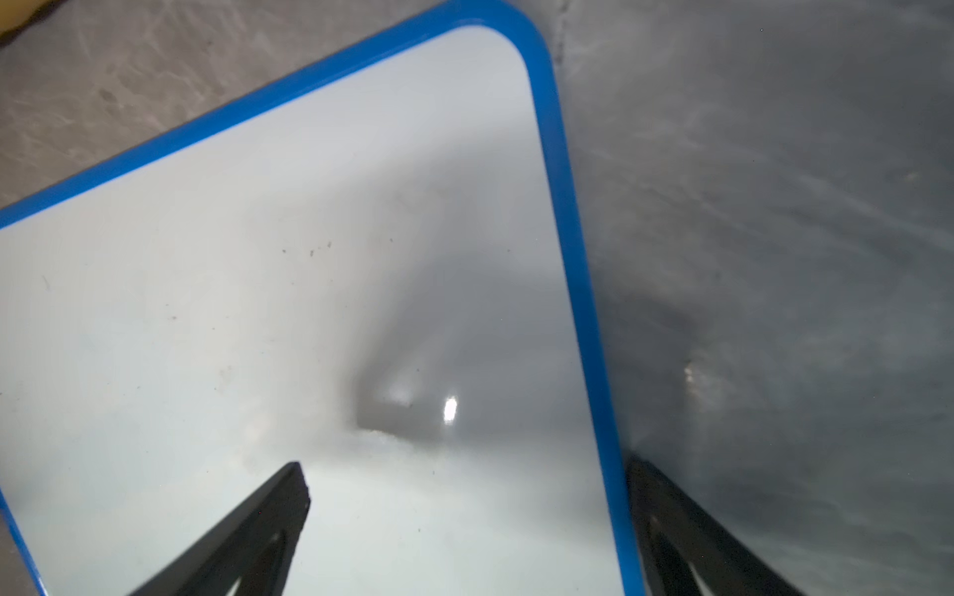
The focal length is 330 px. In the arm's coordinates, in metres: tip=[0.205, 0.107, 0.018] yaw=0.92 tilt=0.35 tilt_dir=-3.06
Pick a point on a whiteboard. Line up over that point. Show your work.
Whiteboard: at (293, 286)
Going straight down, the gripper lands at: (479, 453)
Gap right in the picture ≈ -0.062 m
Gap up in the picture ≈ 0.048 m
Picture right, in the arm's axes = (cos(yaw), sin(yaw)) = (cos(0.92), sin(0.92)) = (0.606, 0.796)
Picture up, in the arm's axes = (-sin(yaw), cos(yaw)) = (-0.796, 0.606)
Move = gap right × picture right + gap up × picture up = -0.062 × (0.606, 0.796) + 0.048 × (-0.796, 0.606) = (-0.076, -0.020) m
Goal = tip + move = (0.205, 0.107) + (-0.076, -0.020) = (0.129, 0.087) m
Length of the move = √((-0.076)² + (-0.020)²) = 0.079 m
Lined up before the move (within 0.02 m)? 0.079 ≥ 0.02, so no
